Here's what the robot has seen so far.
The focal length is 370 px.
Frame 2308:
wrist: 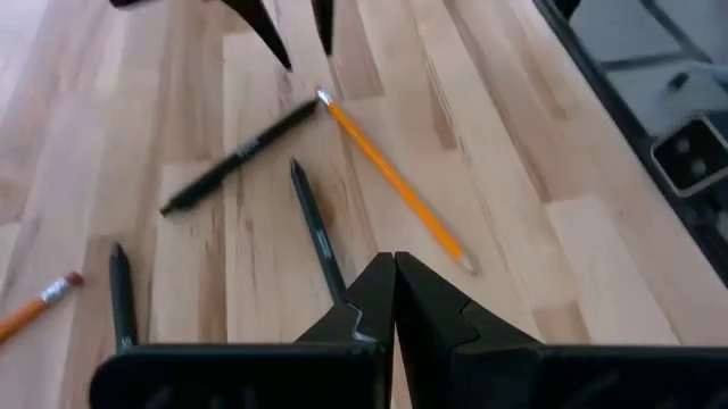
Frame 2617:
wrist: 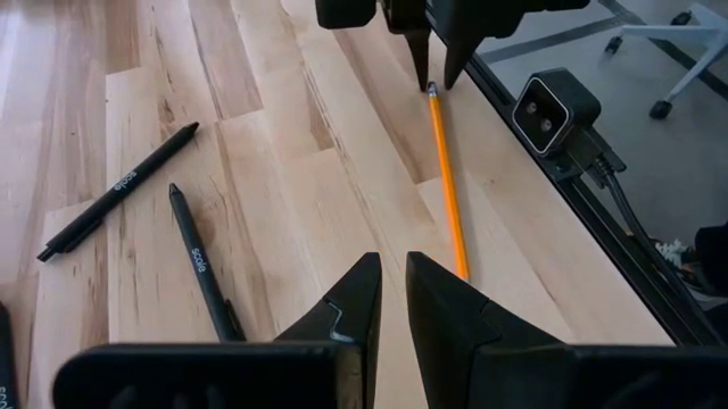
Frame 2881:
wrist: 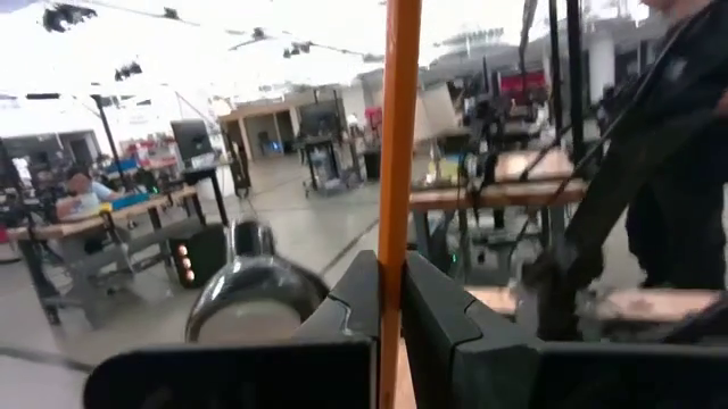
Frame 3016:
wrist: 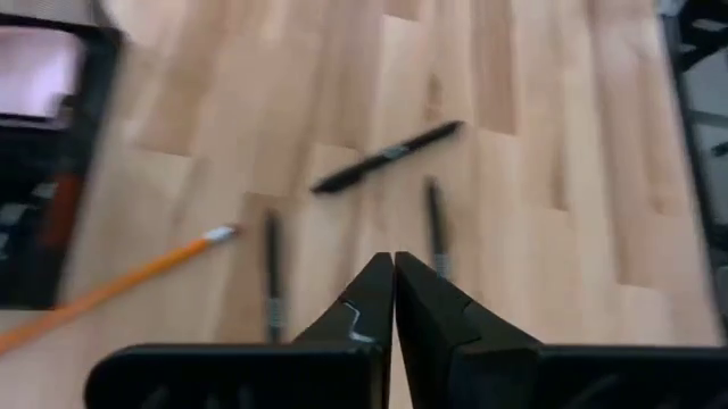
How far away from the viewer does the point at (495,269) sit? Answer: Roughly 11.3 in.
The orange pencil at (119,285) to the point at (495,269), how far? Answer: Roughly 10.3 in.
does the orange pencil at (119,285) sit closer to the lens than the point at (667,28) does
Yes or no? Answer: Yes.
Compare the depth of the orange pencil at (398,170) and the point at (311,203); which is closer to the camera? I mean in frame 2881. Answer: The orange pencil at (398,170).
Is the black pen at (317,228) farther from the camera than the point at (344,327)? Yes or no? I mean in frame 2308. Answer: Yes.
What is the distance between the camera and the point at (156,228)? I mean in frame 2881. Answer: Roughly 144.1 in.
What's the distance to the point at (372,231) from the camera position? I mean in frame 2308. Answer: Roughly 9.8 in.
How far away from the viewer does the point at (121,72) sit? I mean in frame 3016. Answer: Roughly 10.8 in.
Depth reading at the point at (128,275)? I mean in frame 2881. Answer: Roughly 142.0 in.
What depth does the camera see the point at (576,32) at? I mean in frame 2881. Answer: Roughly 52.4 in.
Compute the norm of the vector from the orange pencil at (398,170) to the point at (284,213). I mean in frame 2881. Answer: Roughly 212.6 in.
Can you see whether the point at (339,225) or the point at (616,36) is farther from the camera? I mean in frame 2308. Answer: The point at (616,36).
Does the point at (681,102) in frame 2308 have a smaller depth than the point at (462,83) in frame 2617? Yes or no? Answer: No.
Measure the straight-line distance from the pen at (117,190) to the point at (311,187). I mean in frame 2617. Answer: Roughly 5.6 in.
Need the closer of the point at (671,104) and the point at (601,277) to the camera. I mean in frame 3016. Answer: The point at (601,277).
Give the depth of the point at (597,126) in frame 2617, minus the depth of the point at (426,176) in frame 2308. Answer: 42.2 in.
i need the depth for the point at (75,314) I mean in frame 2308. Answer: Roughly 8.4 in.
